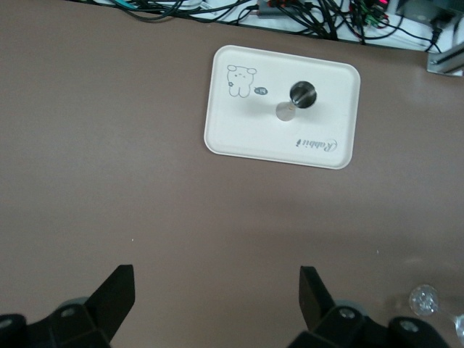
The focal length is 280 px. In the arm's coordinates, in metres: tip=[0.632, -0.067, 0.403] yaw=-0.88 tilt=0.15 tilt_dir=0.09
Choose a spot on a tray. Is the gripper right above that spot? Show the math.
Tray: pixel (239, 130)
Where the gripper would land: (213, 214)
Offset right in the image ≈ 0.057 m
Offset up in the image ≈ 0.169 m
Image right, in the arm's axes = (cos(yaw), sin(yaw)) = (cos(-0.88), sin(-0.88)) = (0.637, -0.771)
Image up, in the arm's axes = (-sin(yaw), cos(yaw)) = (0.771, 0.637)
Move = offset right * image right + offset up * image up = 0.057 * (0.637, -0.771) + 0.169 * (0.771, 0.637) = (0.167, 0.064) m
New position = tip + move = (0.632, -0.067) + (0.167, 0.064) = (0.799, -0.003) m
Distance to move = sqrt(0.167^2 + 0.064^2) = 0.179 m
Lined up (within 0.02 m)? 0.179 >= 0.02, so no
